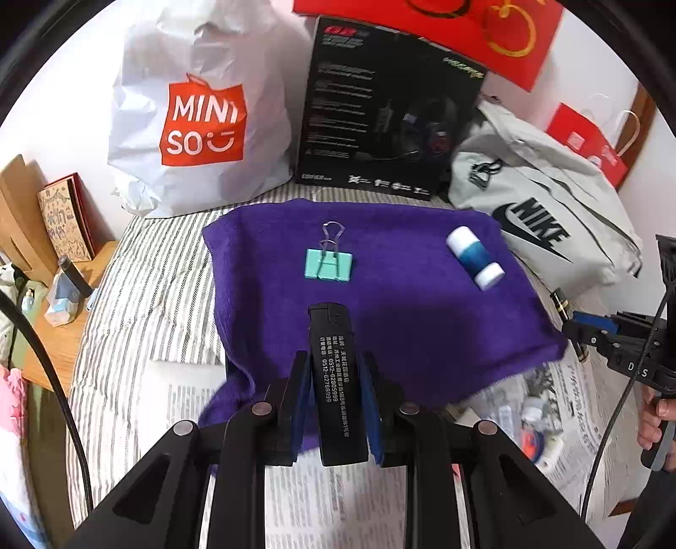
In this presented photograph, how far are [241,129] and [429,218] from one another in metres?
0.23

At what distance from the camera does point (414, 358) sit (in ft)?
0.71

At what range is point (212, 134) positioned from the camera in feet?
0.60

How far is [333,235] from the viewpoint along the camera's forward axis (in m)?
0.28

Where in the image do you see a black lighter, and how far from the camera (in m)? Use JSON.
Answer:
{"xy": [335, 380], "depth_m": 0.112}

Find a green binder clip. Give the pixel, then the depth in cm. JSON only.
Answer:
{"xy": [328, 264], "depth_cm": 24.1}

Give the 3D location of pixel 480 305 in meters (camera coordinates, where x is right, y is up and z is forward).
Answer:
(0.165, -0.014, 0.261)

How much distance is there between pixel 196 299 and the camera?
21.9cm

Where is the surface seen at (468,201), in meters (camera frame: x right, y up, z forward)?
(0.206, 0.140, 0.341)

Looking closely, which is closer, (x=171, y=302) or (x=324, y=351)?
(x=324, y=351)

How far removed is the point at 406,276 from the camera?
26.6cm

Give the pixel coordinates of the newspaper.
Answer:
(561, 401)

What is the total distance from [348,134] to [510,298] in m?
0.29

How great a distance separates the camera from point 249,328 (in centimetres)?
19.6

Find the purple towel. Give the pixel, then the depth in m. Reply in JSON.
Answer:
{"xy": [422, 303], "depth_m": 0.250}

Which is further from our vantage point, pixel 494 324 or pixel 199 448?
pixel 494 324

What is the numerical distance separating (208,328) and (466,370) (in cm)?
23.9

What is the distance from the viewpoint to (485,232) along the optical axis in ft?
1.00

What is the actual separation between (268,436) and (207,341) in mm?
155

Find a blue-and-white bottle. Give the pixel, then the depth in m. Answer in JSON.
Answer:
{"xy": [475, 257], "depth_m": 0.264}

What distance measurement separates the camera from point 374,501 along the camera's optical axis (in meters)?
0.15

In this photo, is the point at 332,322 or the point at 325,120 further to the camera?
the point at 325,120
